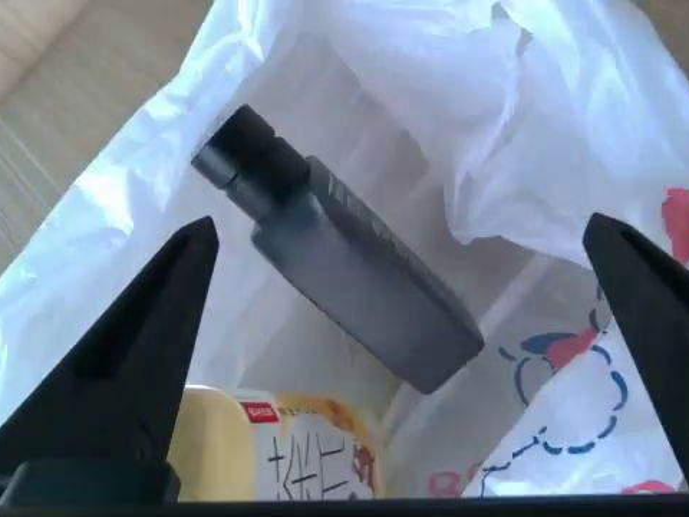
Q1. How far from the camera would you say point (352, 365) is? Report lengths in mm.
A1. From the viewpoint of this photo, point (352, 365) is 239mm away.

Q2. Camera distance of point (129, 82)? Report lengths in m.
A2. Measured from the camera, point (129, 82) is 0.375m away.

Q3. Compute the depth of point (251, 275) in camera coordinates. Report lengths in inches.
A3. The range from the camera to point (251, 275) is 10.3in.

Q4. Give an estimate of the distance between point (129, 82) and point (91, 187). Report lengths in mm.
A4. The distance separating point (129, 82) and point (91, 187) is roughly 231mm.

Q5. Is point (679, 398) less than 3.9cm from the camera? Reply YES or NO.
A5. NO

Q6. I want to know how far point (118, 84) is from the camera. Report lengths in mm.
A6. The distance between the lens and point (118, 84) is 379mm.

